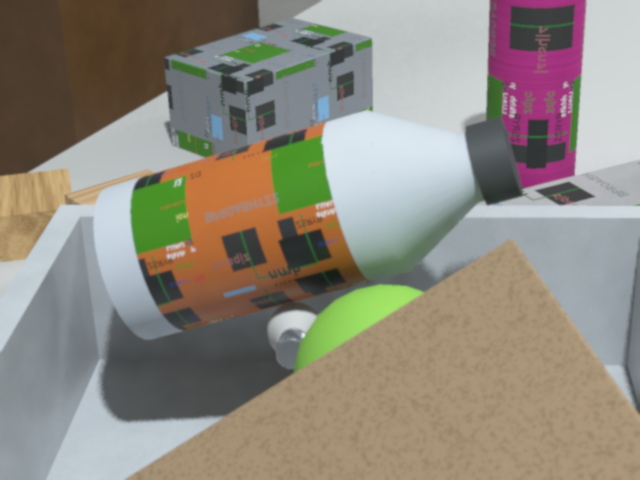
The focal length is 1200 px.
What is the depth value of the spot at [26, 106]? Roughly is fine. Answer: ~2109 mm
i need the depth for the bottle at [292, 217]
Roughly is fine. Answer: ~420 mm
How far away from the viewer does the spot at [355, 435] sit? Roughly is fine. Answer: ~262 mm
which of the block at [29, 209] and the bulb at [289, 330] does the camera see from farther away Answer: The block
